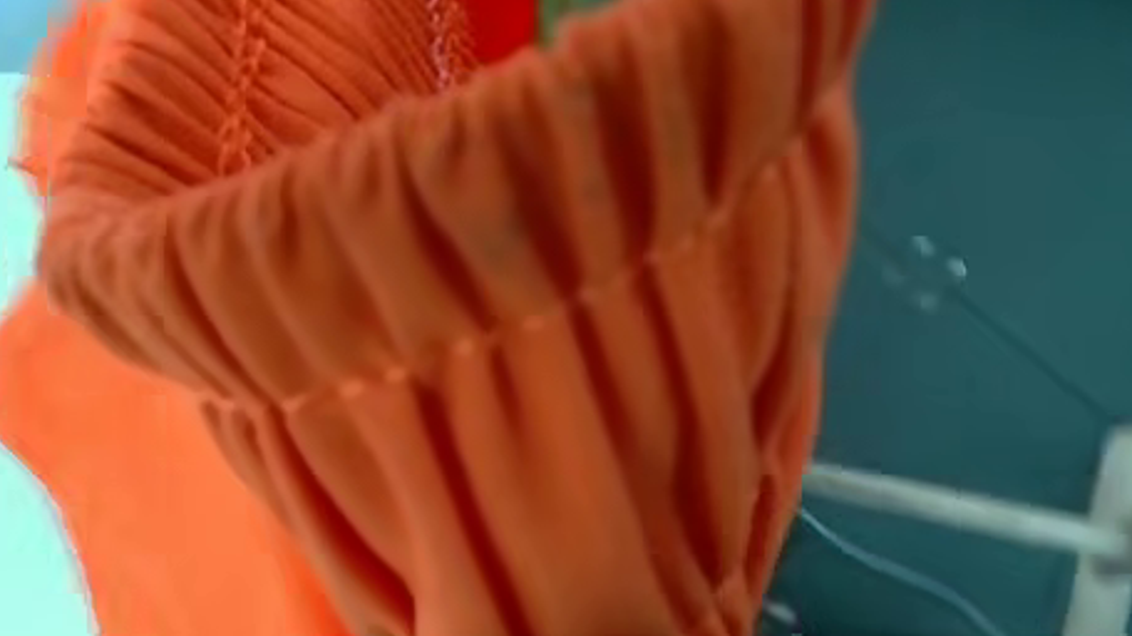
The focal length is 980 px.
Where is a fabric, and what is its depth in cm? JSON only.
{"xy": [492, 321], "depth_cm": 6.8}
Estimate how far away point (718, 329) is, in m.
0.070
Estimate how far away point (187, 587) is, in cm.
17.5
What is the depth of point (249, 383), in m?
0.072
